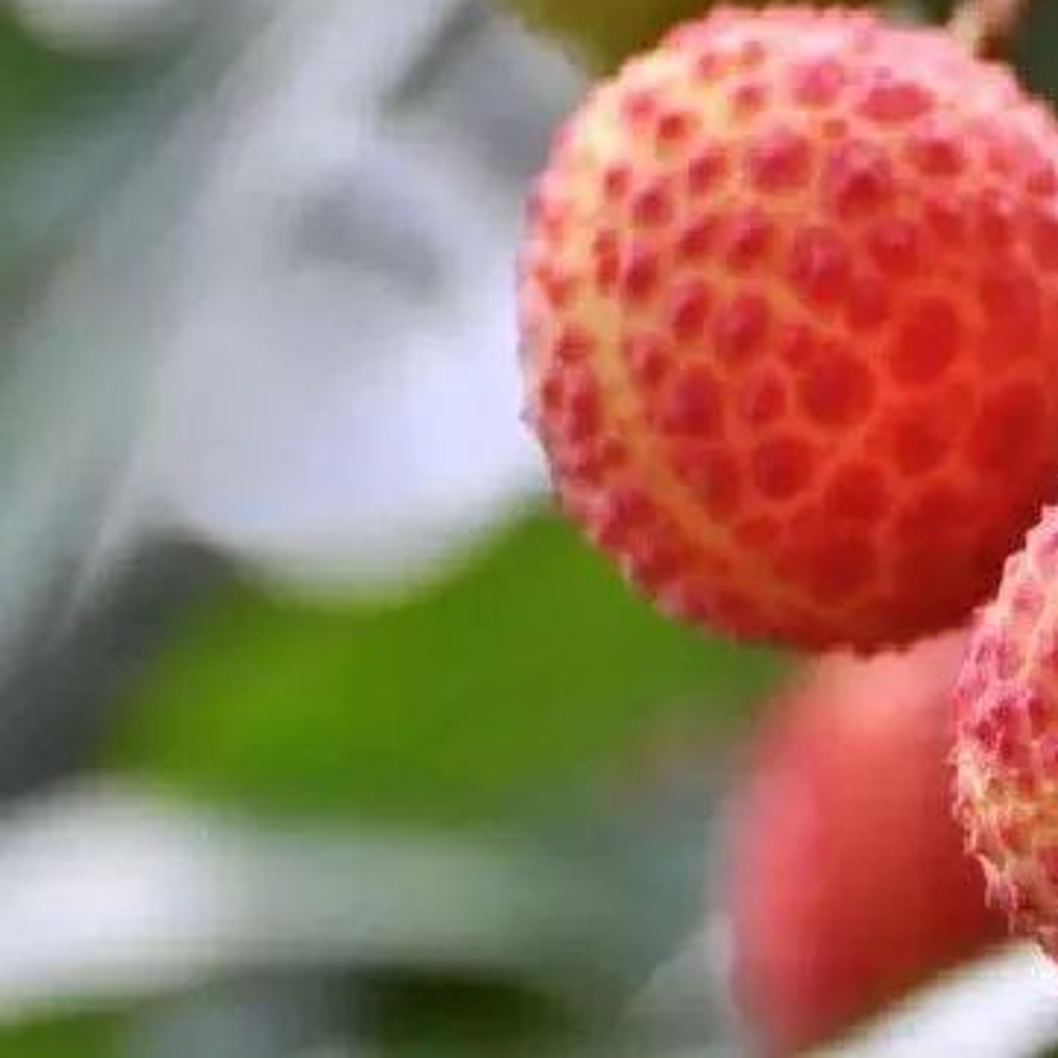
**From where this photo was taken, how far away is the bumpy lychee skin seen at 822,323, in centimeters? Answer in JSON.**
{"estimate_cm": 24.4}

